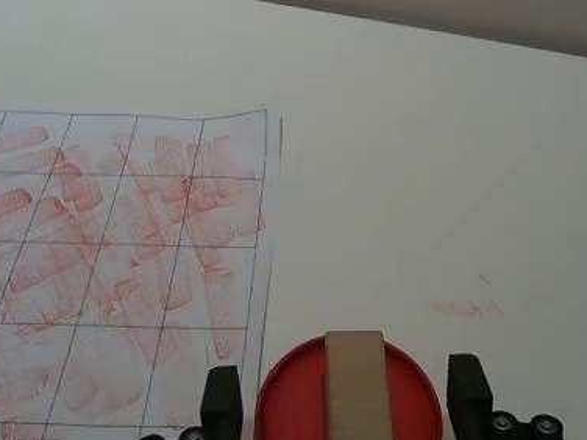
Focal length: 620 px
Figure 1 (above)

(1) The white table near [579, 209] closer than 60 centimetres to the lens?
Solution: Yep
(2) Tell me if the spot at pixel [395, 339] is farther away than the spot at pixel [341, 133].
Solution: Nope
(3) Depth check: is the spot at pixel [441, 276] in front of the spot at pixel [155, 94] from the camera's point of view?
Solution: Yep
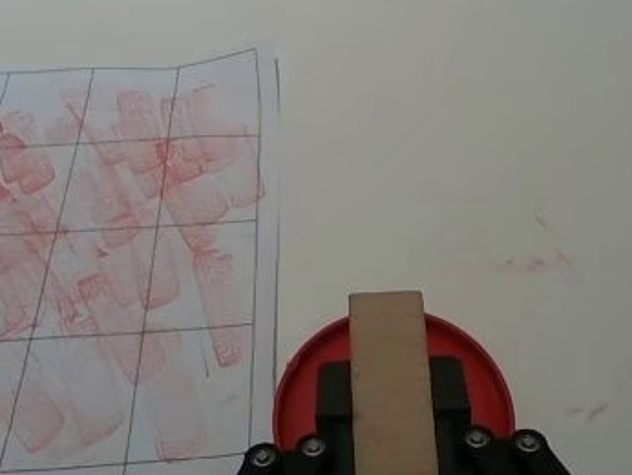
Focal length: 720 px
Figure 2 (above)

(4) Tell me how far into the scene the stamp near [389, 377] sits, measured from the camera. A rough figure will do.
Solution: Somewhere near 16 centimetres.
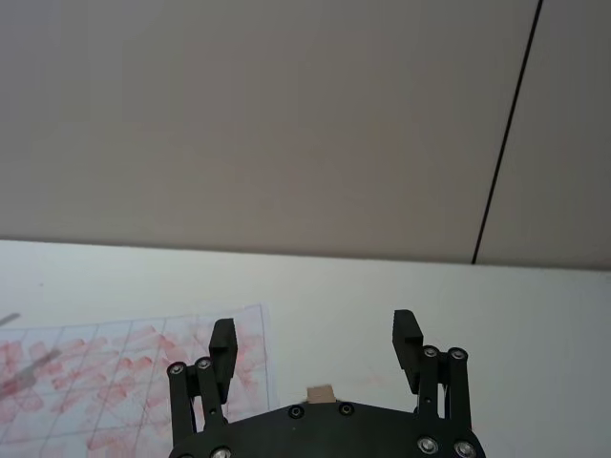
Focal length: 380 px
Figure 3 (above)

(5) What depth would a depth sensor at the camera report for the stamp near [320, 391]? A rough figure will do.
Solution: Somewhere near 31 centimetres.
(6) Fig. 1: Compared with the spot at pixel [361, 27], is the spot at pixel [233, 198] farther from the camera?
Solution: Nope
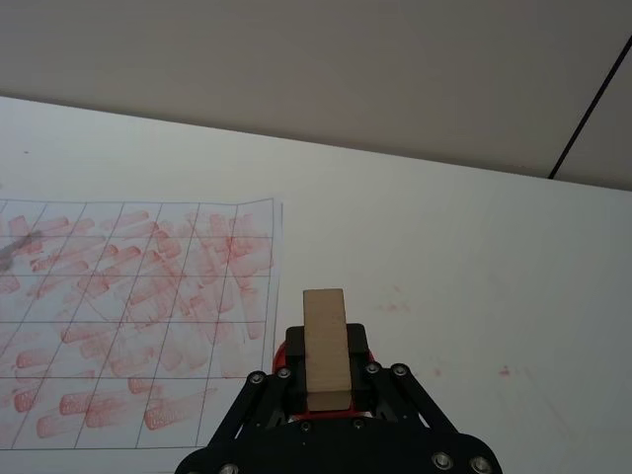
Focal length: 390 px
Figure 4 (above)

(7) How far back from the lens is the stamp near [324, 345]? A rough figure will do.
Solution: Maybe 16 centimetres.
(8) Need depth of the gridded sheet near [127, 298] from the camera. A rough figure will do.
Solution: Estimated at 28 centimetres.
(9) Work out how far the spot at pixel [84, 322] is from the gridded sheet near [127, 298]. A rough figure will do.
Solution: I get 3 centimetres.
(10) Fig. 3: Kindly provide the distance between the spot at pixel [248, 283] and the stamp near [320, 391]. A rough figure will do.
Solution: approx 16 centimetres
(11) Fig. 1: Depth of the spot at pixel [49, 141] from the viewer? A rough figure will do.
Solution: The camera is 30 centimetres from the spot at pixel [49, 141].
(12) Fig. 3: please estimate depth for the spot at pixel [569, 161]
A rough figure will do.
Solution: It's 38 centimetres away.
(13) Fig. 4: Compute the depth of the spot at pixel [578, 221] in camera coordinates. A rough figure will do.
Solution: About 32 centimetres from the camera.
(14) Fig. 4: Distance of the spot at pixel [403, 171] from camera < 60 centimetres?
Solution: Yep
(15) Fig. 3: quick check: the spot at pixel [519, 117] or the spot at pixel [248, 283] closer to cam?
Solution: the spot at pixel [519, 117]
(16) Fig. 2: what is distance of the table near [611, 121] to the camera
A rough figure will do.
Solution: Approximately 25 centimetres.
